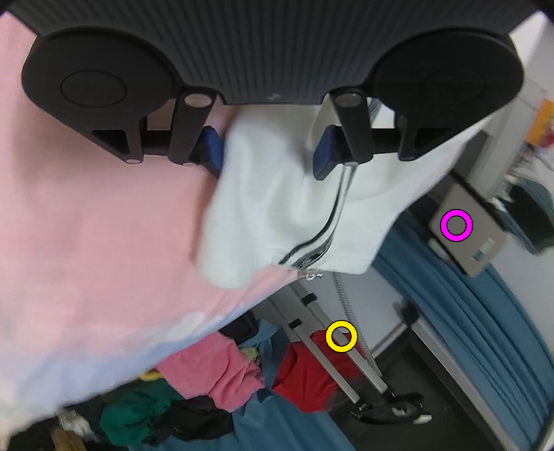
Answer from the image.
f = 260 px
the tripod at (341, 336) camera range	32 inches.
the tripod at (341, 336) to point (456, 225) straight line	32 inches.
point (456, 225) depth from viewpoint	41 inches.
